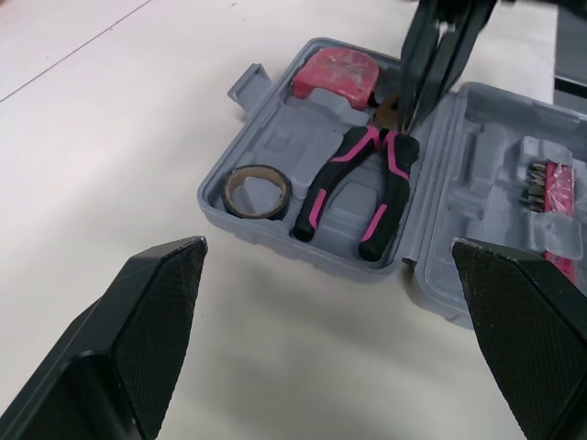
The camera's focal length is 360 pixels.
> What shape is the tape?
The tape is ring-shaped, with a round hole in the middle.
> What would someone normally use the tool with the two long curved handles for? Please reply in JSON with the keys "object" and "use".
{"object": "pliers", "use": "gripping, bending or pulling things"}
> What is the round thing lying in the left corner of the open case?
It is a roll of black tape.
> Given 40 centimetres, is the tape roll located at (x=258, y=190) nearer the camera than that? Write 1 for yes and 0 for no.
1
> Is the distance from the camera to point (x=324, y=248) smaller than the distance from the camera to the red tape measure located at (x=334, y=71)? Write 1 for yes and 0 for no.
1
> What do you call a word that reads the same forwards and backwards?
A palindrome
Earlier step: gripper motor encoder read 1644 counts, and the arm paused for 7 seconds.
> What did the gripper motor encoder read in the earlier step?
The gripper motor encoder read 1644 counts.
> Does point (x=129, y=425) fall at a range of less than 8.3 centimetres from the camera? Write 1 for yes and 0 for no.
1
> Check: the pink-and-black pliers located at (x=397, y=188) nearer than 11 centimetres to camera? Write 1 for yes and 0 for no.
0
